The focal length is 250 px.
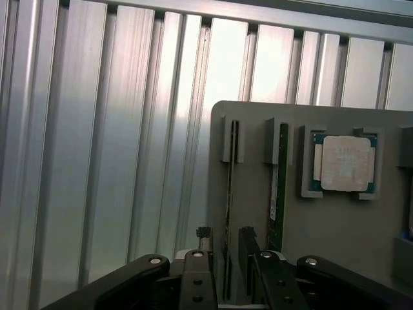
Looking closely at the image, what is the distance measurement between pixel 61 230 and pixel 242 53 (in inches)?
8.50

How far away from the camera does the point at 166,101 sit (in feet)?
0.709

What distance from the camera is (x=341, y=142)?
198 millimetres

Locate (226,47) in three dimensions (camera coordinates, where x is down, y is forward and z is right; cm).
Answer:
(-9.4, 21.6, 1.7)

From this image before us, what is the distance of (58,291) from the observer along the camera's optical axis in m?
0.216

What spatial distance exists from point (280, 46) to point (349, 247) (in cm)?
18.2

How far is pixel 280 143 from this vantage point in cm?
19.2

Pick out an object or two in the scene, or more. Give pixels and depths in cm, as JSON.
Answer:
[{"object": "table", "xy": [129, 161], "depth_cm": 21.6}, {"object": "ram", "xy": [229, 187], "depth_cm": 20.3}, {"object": "grey holder", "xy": [335, 225], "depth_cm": 21.3}]

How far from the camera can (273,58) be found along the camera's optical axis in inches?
8.57

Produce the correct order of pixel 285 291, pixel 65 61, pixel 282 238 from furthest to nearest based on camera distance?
pixel 65 61 > pixel 282 238 > pixel 285 291

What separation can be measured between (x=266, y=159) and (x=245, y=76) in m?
0.075

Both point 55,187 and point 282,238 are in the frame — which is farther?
point 55,187

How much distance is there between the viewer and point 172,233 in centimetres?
21.7

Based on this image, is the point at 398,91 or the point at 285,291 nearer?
the point at 285,291

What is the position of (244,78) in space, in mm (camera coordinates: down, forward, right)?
(-68, 218, 34)

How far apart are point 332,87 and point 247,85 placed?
0.243 feet

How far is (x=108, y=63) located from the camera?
8.46 inches

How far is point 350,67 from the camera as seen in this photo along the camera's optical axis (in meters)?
0.219
